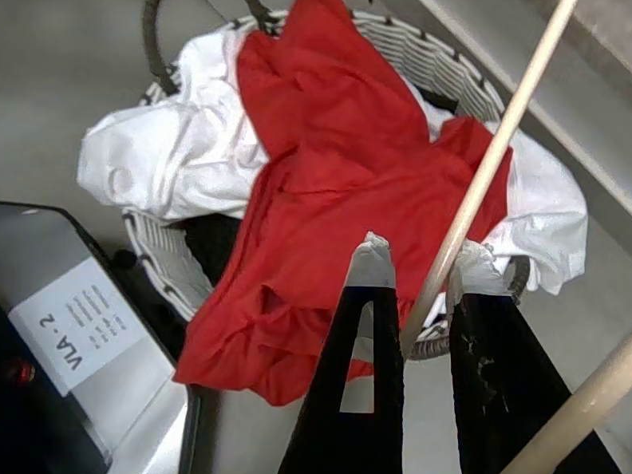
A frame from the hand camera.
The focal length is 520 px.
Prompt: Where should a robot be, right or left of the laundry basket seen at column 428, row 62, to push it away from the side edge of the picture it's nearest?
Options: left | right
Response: right

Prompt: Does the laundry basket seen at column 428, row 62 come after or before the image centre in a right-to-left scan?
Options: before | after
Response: before

